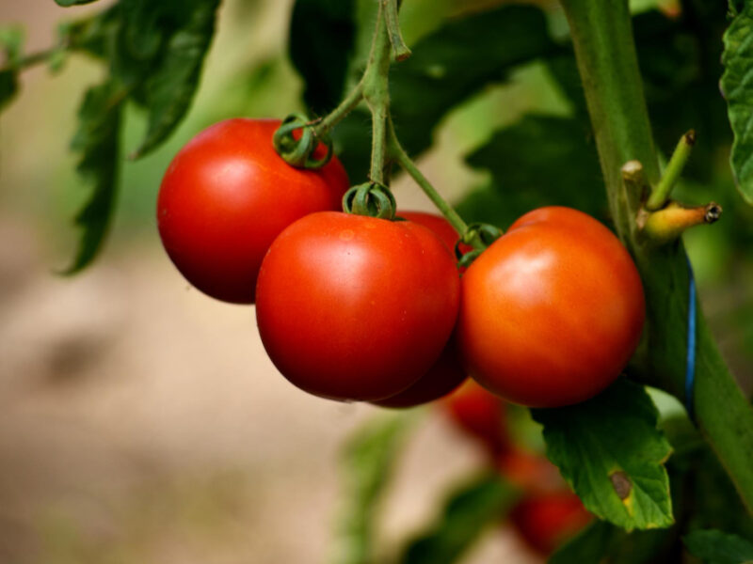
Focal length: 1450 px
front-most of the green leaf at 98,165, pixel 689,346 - pixel 689,346
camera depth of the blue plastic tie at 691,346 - 48.2 centimeters
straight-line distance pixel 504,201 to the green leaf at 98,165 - 18.6 centimeters
